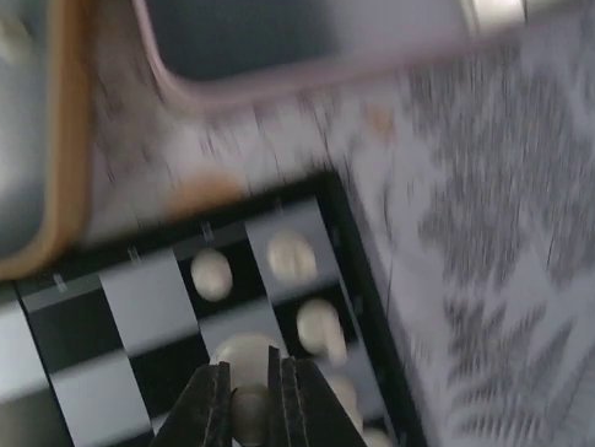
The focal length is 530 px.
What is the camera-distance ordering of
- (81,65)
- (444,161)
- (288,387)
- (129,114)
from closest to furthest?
(288,387) → (81,65) → (129,114) → (444,161)

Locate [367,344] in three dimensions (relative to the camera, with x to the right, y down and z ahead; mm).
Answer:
(30, 52, 234)

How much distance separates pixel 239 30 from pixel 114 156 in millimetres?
81

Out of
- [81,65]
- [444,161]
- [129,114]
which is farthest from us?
[444,161]

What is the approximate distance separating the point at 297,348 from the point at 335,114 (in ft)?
0.349

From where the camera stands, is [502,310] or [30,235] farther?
[502,310]

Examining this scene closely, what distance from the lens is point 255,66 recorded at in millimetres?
237

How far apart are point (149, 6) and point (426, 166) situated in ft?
0.484

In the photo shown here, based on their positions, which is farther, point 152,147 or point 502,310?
point 502,310

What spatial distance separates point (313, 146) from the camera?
0.244 m

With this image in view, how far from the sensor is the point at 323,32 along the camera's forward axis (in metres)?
0.244

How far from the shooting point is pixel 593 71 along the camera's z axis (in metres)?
0.275

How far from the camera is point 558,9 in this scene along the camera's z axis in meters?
0.229

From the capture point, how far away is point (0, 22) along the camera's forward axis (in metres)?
0.206

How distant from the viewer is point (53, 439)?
0.206 meters

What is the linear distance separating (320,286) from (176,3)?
0.464 feet

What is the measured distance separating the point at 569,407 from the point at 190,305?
196 mm

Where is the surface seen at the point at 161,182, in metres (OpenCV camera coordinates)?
(-0.061, -0.018, 0.229)

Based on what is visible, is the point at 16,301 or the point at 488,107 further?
the point at 488,107

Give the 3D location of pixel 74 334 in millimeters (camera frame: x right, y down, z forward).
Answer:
(-91, 45, 207)

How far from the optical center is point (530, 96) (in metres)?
0.268

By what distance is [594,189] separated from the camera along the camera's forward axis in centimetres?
27.6

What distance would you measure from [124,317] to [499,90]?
20.5 centimetres
